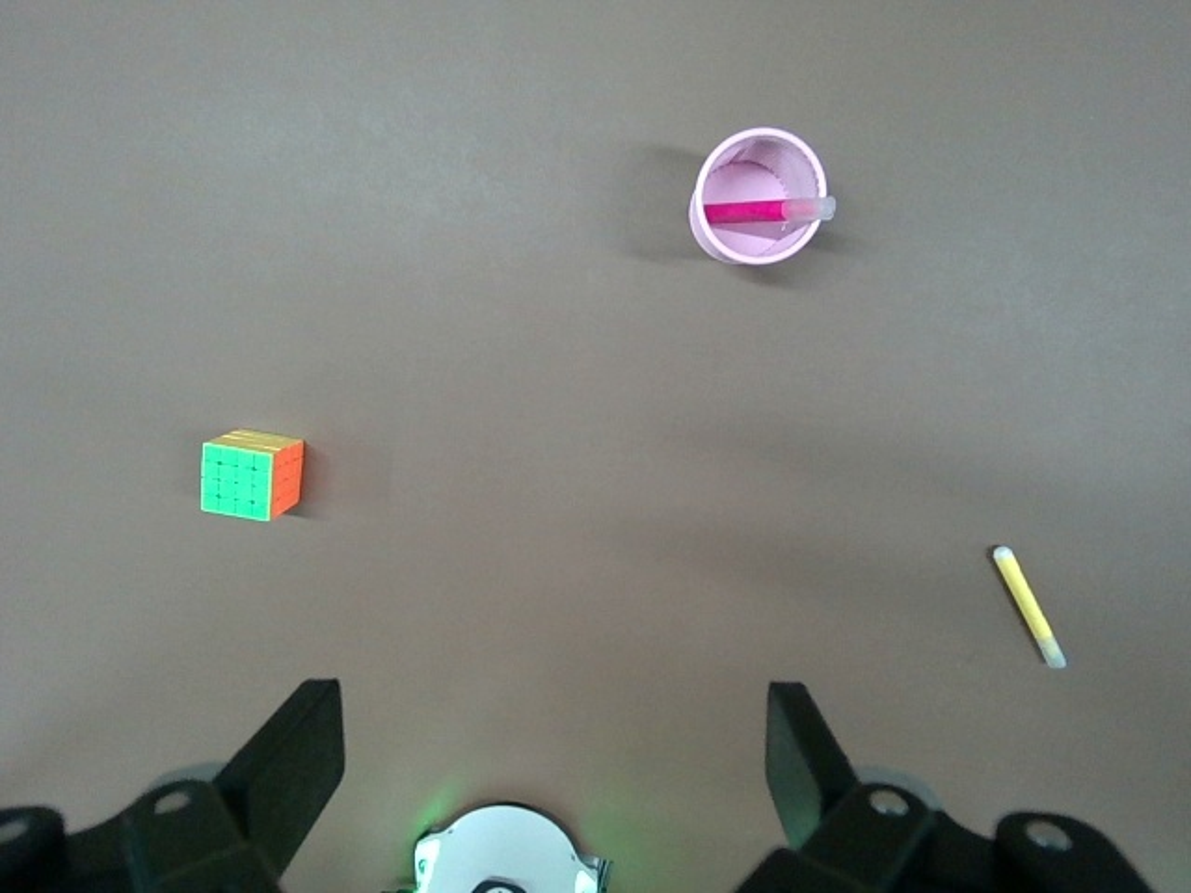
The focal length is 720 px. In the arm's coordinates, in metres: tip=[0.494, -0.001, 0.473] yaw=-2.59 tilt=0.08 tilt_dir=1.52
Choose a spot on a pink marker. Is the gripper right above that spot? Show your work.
Pink marker: pixel (801, 213)
Where the gripper would land: (614, 441)
Gap right in the image ≈ 0.134 m
Gap up in the image ≈ 0.171 m
Image right, in the arm's axes = (cos(yaw), sin(yaw)) = (cos(-2.59), sin(-2.59)) = (-0.852, -0.524)
Image up, in the arm's axes = (-sin(yaw), cos(yaw)) = (0.524, -0.852)
Move = gap right · image right + gap up · image up = 0.134 · (-0.852, -0.524) + 0.171 · (0.524, -0.852) = (-0.025, -0.216) m
Target = tip + move = (0.494, -0.001) + (-0.025, -0.216) = (0.469, -0.217) m
Distance to move = √((-0.025)² + (-0.216)²) = 0.217 m
Lined up (within 0.02 m)? 0.217 ≥ 0.02, so no
